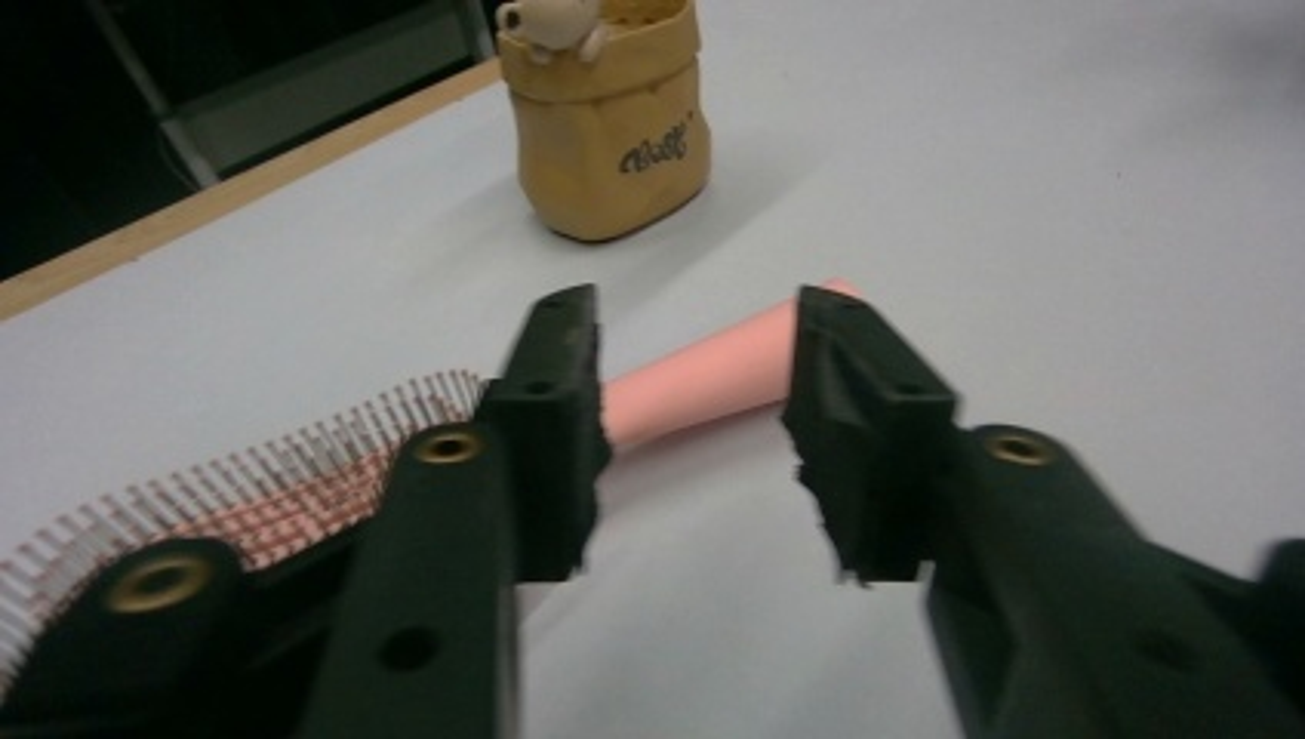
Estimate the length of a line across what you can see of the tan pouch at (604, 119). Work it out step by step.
Real span ≈ 7.2 cm
Endpoints: (518, 134), (697, 105)
Span in pixels = sqrt((697 - 518)^2 + (134 - 105)^2) = 181 px
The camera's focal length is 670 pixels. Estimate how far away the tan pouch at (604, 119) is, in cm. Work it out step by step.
Distance = focal length * real span / span in pixels = 670 * 7.2 / 181 = 26.7 cm
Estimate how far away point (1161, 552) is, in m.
0.063
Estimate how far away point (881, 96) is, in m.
0.346
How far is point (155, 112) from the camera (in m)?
1.306
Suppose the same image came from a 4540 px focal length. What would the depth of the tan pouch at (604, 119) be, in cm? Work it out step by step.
Distance = focal length * real span / span in pixels = 4540 * 7.2 / 181 = 180.6 cm
